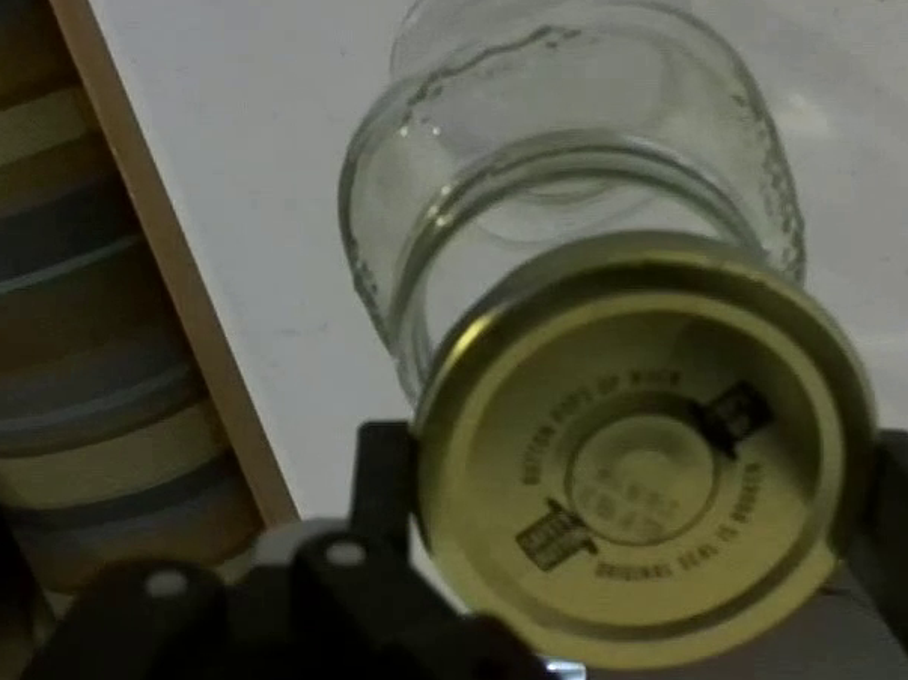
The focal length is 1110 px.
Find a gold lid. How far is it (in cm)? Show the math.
Pixel: (645, 420)
Edges: (419, 449), (871, 449)
Size in the image = 871 - 419 = 452 px
Actual size: about 6.5 cm
Distance = focal length * actual size / size in the image = 1110 * 6.5 / 452 = 16.0 cm
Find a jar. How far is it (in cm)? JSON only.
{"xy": [571, 221], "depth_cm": 16.5}
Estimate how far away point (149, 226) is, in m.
0.382
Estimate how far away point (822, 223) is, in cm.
33.8
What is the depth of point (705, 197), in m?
0.169
